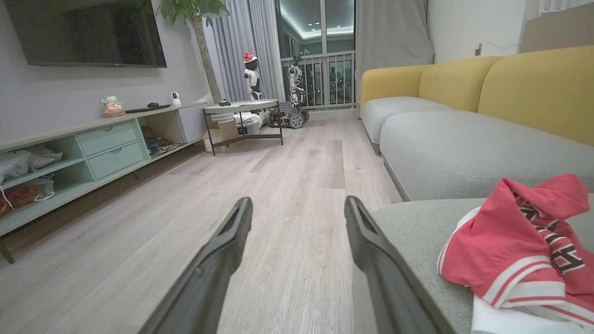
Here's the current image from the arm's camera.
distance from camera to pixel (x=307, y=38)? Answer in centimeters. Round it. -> Roughly 378 centimeters from the viewpoint.
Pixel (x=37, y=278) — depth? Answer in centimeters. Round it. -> 90 centimeters or so.
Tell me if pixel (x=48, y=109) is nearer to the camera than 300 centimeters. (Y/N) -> Y
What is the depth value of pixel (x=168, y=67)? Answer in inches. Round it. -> 98 inches.
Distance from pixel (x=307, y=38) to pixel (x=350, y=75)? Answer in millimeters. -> Straight line: 918 millimeters.
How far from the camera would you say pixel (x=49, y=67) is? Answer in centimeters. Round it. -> It's 141 centimeters away.
